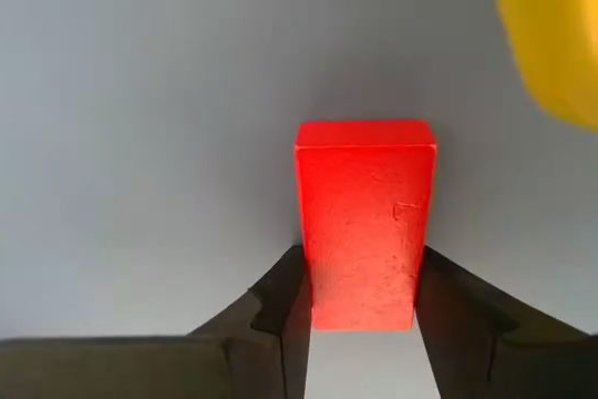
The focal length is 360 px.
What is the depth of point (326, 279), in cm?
9.7
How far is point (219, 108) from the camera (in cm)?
8.6
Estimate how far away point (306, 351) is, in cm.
9.0
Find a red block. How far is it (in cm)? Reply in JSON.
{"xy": [365, 161], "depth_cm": 7.9}
